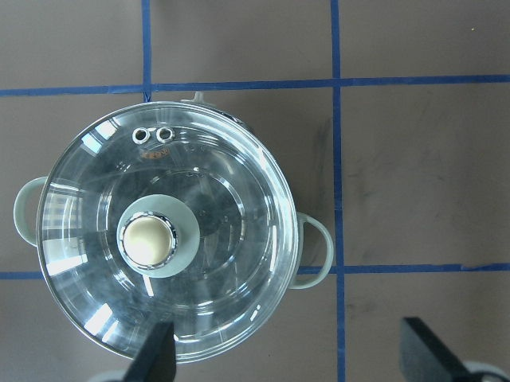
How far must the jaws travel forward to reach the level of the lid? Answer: 13.2 centimetres
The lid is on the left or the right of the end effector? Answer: left
